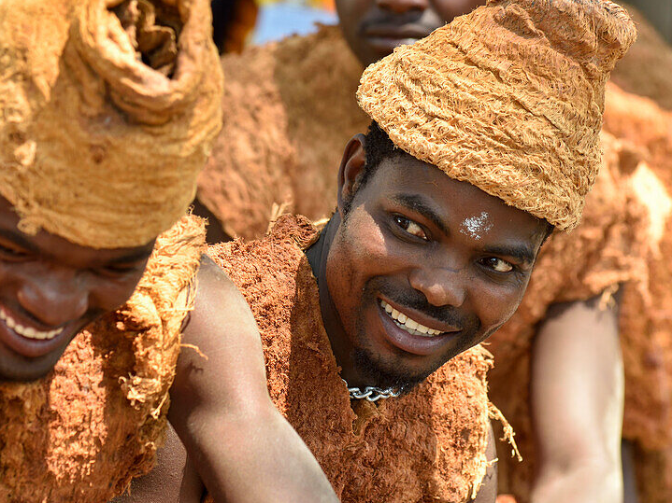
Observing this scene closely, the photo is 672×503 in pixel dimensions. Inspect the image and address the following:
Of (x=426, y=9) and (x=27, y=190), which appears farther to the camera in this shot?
(x=426, y=9)

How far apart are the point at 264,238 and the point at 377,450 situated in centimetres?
44

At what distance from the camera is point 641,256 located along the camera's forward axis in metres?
6.21

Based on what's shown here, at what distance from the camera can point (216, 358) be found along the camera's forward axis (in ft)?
12.5

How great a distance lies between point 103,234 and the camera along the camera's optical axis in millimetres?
3134

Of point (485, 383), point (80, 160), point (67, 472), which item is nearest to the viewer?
point (80, 160)

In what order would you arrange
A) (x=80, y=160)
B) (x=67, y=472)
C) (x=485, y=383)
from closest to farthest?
(x=80, y=160) < (x=67, y=472) < (x=485, y=383)

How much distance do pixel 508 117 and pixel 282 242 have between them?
25.2 inches

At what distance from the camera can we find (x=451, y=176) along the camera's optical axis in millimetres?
4023

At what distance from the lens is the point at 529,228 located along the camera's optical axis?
13.5 ft

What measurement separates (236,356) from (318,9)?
8.22 m

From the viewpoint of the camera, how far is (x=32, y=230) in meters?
3.11

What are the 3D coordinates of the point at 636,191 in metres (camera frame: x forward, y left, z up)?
(6.78, -0.80, 0.16)

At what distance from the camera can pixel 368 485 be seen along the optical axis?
14.3 ft

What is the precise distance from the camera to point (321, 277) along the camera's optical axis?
4419 millimetres

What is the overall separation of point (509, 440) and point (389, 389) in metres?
0.31

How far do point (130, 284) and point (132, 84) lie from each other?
0.50m

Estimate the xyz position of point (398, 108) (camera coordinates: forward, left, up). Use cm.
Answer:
(413, -10, 23)

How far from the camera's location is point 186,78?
2.97m

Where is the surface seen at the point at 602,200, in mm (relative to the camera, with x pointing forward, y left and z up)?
(5982, -625, 121)

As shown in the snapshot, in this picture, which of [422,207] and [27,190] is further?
[422,207]

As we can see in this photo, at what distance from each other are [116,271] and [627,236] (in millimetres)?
3004

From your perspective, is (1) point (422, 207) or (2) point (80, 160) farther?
(1) point (422, 207)
